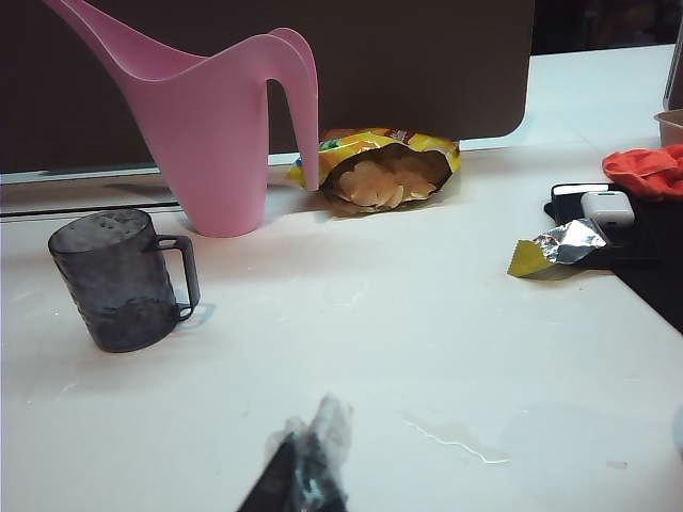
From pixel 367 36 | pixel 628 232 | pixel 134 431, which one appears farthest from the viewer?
pixel 367 36

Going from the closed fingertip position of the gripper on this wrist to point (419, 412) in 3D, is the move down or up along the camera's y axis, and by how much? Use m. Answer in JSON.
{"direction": "down", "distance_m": 0.067}

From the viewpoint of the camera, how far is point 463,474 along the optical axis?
0.281 m

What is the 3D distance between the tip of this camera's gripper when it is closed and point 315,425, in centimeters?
23.8

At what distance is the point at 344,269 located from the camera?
488 millimetres

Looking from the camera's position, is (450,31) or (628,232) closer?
(628,232)

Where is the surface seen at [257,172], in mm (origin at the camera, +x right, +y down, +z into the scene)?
(-101, -92, 545)

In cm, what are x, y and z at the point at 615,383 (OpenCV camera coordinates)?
(18.1, 8.7, 33.0)

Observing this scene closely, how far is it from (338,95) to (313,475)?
664 mm

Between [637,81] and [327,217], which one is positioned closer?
[327,217]

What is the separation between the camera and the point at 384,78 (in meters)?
0.676

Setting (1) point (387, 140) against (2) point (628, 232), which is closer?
(2) point (628, 232)

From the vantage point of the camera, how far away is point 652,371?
0.335 meters

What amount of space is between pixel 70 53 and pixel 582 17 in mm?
3188

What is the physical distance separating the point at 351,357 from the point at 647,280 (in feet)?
0.875

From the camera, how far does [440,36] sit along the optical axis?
645 millimetres

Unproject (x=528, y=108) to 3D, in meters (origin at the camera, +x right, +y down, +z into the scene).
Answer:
(0.344, -0.278, 0.926)

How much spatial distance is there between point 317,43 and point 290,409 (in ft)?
1.668

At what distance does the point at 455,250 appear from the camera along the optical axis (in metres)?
0.502

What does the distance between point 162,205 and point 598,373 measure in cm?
57.0

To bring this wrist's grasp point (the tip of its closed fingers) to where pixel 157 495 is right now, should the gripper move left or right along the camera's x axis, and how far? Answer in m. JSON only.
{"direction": "left", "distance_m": 0.103}

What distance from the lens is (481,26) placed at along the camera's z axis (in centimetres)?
63.7

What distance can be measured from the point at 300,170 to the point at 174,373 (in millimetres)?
308

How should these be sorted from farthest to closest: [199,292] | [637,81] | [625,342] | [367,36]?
[637,81] → [367,36] → [199,292] → [625,342]

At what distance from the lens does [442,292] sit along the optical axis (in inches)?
17.23

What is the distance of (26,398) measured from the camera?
0.367m

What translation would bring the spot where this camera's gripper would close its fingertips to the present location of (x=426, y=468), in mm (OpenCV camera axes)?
(55, 89, 190)
